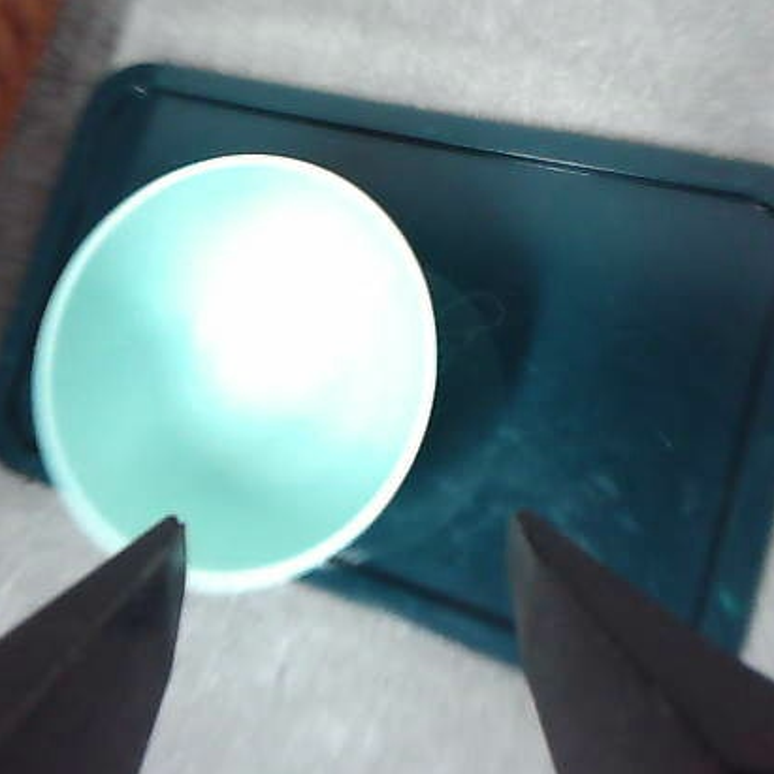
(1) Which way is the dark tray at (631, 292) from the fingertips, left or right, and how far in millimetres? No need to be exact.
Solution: right: 88
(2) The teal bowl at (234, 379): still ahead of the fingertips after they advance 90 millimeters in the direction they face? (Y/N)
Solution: Y.
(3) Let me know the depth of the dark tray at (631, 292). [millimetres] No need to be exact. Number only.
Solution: 262
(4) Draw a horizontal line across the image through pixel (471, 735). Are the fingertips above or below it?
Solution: Above.
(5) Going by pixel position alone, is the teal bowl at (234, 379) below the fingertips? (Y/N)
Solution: N.
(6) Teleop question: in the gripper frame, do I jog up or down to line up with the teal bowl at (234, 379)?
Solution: down
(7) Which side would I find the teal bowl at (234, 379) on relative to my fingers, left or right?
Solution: left
